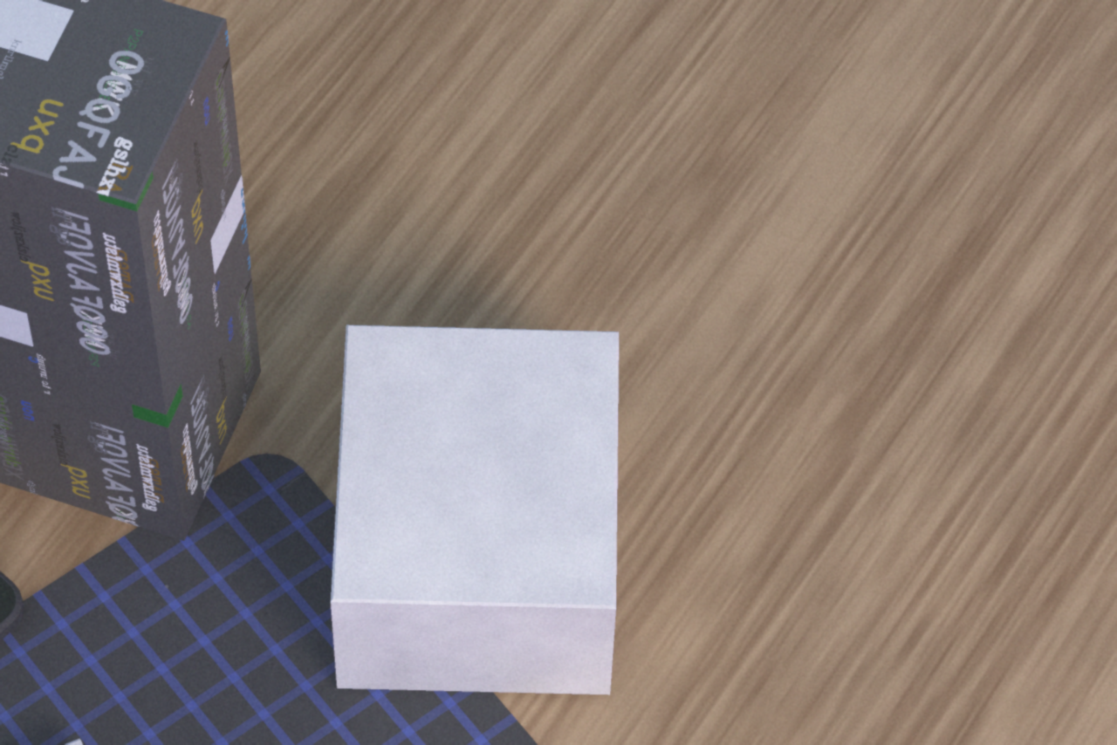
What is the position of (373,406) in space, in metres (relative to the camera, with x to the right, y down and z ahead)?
(-0.061, 0.011, 1.202)

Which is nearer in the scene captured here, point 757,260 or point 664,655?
point 664,655

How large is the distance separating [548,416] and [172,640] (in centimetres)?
14.9

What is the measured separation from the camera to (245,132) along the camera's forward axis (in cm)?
133.6

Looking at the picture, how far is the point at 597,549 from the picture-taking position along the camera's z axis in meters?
1.176

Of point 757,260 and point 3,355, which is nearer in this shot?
point 3,355

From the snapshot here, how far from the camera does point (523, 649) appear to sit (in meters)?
1.192

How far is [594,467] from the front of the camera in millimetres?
1192

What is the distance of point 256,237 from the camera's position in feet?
4.305

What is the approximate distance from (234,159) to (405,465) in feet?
0.378

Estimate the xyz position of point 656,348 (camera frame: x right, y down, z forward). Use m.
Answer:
(0.035, -0.008, 1.291)

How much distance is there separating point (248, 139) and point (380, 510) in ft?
0.682

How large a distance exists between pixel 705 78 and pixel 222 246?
0.812 ft

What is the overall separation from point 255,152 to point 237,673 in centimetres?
21.2

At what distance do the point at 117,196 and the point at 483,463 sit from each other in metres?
0.180

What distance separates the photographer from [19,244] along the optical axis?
1113mm

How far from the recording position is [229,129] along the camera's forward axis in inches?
45.09

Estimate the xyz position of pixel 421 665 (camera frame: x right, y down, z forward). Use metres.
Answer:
(-0.045, 0.096, 1.203)

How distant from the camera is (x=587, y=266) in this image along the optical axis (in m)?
1.309

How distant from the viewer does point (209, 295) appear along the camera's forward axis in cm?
118.1
